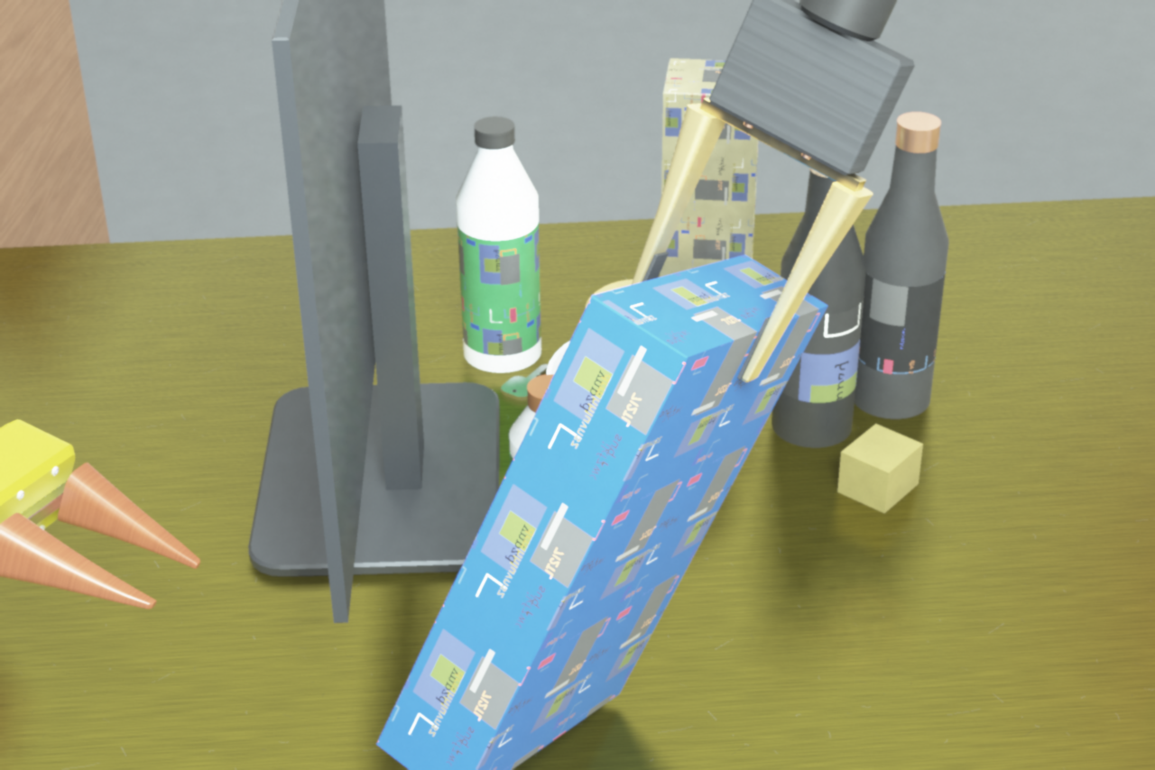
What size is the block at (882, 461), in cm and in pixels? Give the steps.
Actual size: about 5.6 cm
Opposite edges: (864, 503), (895, 432)
Apparent size = sqrt((895 - 864)^2 + (503 - 432)^2) = 77 px
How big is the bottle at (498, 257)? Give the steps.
Actual size: about 20.4 cm
Opposite edges: (493, 116), (503, 371)
Apparent size = sqrt((503 - 493)^2 + (371 - 116)^2) = 255 px
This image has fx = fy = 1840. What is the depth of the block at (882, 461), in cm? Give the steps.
Depth = focal length * actual size / apparent size = 1840 * 5.6 / 77 = 133.8 cm
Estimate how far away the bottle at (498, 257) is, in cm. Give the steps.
Depth = focal length * actual size / apparent size = 1840 * 20.4 / 255 = 147.2 cm
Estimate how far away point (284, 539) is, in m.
1.251
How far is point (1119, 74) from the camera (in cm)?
366.6
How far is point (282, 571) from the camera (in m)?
1.229
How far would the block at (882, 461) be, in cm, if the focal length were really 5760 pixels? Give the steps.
Depth = focal length * actual size / apparent size = 5760 * 5.6 / 77 = 418.9 cm
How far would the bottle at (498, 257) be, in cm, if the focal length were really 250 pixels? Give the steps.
Depth = focal length * actual size / apparent size = 250 * 20.4 / 255 = 20.0 cm
